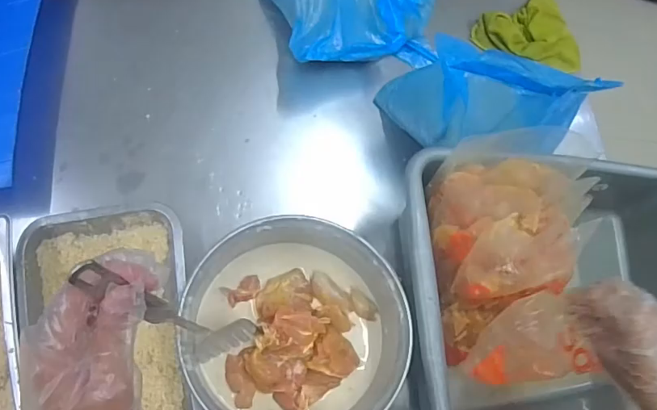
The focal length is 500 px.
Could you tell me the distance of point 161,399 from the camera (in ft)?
1.73

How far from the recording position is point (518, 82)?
0.52 meters

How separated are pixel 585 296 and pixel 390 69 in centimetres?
45.9

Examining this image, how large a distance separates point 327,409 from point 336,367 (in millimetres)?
51

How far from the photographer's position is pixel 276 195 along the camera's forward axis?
0.65 meters

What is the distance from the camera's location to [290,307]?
1.792 ft

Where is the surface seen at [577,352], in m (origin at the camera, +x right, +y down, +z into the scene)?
(0.252, 0.141, 0.443)

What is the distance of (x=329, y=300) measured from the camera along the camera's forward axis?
0.56m

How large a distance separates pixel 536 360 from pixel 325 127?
411 millimetres

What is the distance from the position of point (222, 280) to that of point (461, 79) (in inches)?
13.71

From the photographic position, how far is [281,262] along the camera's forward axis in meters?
0.57

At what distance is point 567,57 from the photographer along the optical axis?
0.82 metres

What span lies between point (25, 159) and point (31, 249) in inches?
6.02

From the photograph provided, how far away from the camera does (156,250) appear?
585 millimetres

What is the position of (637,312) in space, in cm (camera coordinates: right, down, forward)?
(26.9, 8.2, 36.7)

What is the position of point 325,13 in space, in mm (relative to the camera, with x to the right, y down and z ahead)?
(-8, -264, 646)

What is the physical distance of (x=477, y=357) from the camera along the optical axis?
482 millimetres
